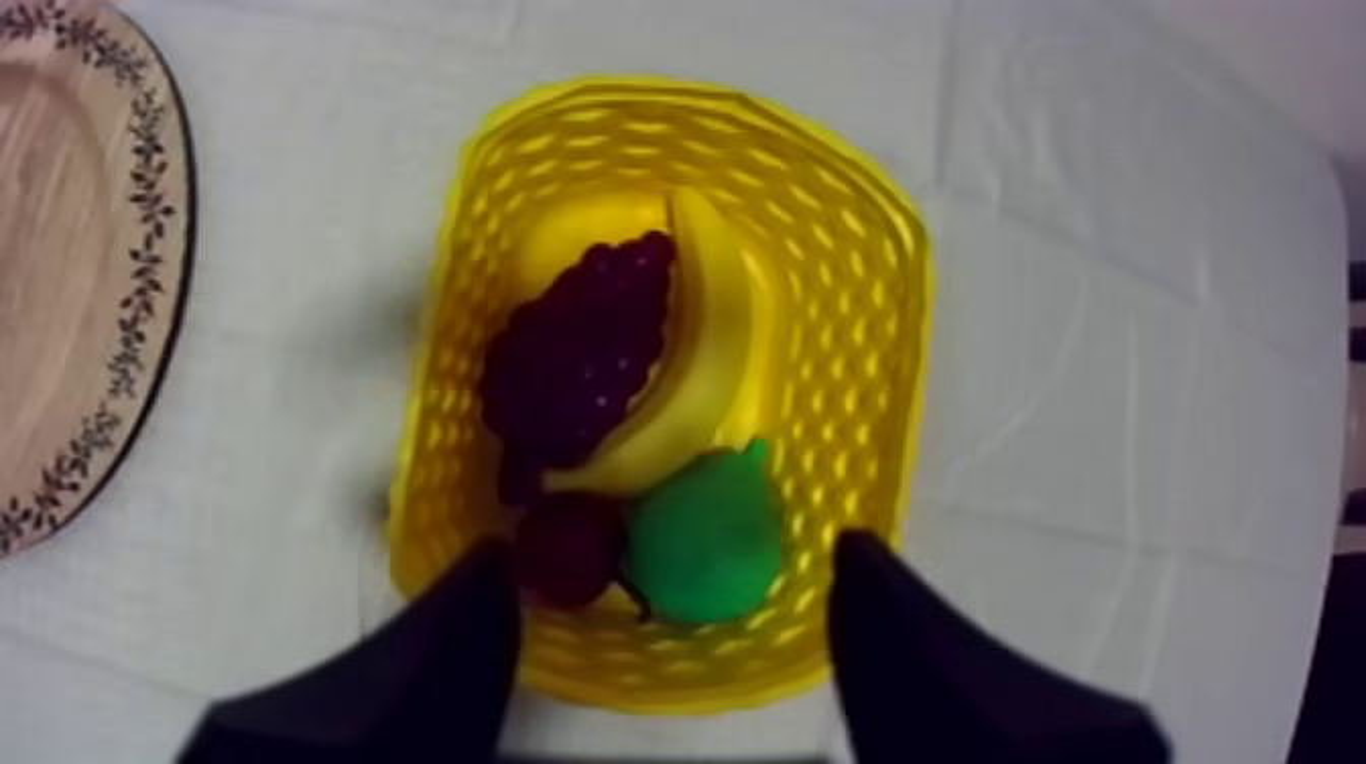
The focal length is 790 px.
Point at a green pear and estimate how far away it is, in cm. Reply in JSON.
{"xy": [702, 541], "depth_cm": 30.2}
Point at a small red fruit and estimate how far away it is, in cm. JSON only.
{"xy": [568, 543], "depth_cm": 30.3}
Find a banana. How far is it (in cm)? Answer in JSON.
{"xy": [722, 336], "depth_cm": 34.4}
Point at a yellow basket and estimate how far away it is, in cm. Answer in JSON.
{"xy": [889, 305], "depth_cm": 30.8}
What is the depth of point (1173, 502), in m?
0.439
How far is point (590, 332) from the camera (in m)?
0.301
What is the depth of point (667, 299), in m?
0.329
